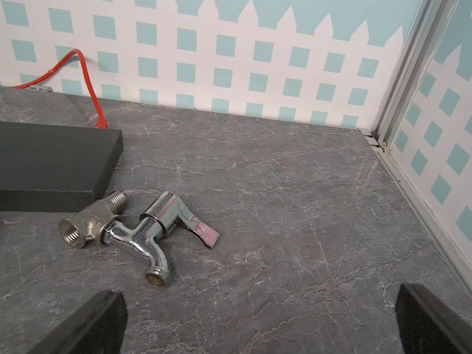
Find the left/right offset of the chrome tap at column 139, row 230 relative to the tips of the gripper.
left: 4.1 inches
So is the flat black box at column 2, row 163 left of the fingers, or right of them?
left
how far away is the chrome tap at column 139, row 230 from the camera in this shot
approximately 9.6 inches
Report the distance the flat black box at column 2, row 163 lies ahead of the fingertips along the gripper's heading.
approximately 6.8 inches
